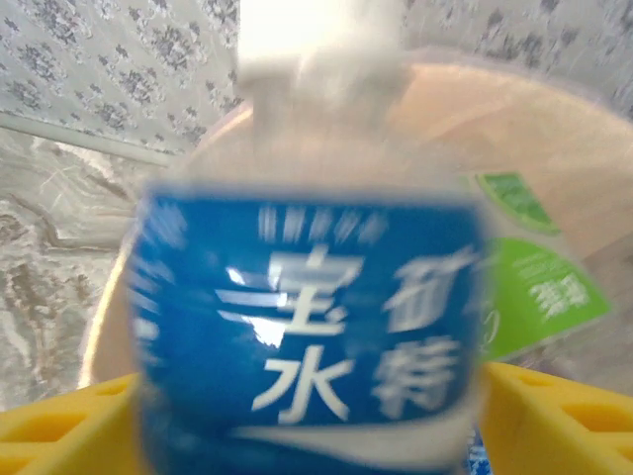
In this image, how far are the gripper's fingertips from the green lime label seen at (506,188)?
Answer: 5.2 in
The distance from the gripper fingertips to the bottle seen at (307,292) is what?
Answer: 1.0 in
